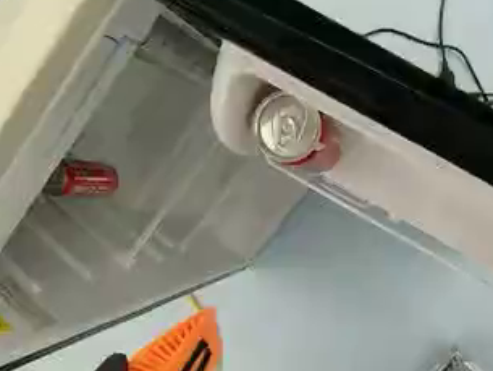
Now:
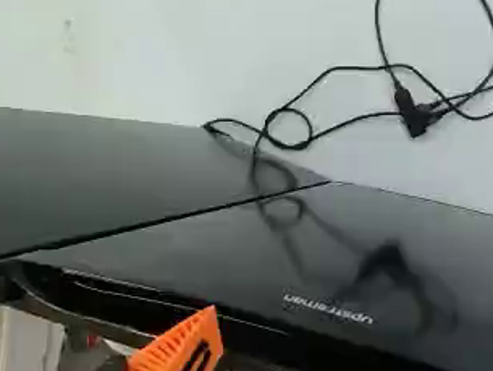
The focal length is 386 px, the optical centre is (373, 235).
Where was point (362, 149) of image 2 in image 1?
hidden
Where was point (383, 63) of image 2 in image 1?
[437, 41]
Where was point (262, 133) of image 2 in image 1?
hidden
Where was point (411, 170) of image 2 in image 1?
hidden
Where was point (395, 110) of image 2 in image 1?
hidden
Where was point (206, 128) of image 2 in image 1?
hidden
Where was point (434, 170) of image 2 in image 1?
hidden
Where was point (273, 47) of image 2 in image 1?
out of view
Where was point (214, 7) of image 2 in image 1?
out of view
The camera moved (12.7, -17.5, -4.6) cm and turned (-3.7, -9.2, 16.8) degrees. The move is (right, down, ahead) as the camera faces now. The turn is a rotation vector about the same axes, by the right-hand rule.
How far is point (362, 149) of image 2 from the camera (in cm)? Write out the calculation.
Same point in image 1: hidden, so can't triangulate
Depth ≈ 101.7 cm
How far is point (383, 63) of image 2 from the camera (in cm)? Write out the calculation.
Same point in image 1: (437, 41)
Lens distortion: small
Without the rotation = (437, 41) rotated by (3.7, 9.2, -16.8) degrees = (438, -18)
Disparity in y = -18 − 63 = -81 px
Pixels from centre = -18 − 235 = -253 px
Depth = (focal length × move down − pixels from centre × move ahead) / disparity = (386 × (-17.5) − (-253) × (-4.6)) / (-81) = (-6755 − 1163.8) / (-81) = -7918.8 / (-81) = 97.8 cm
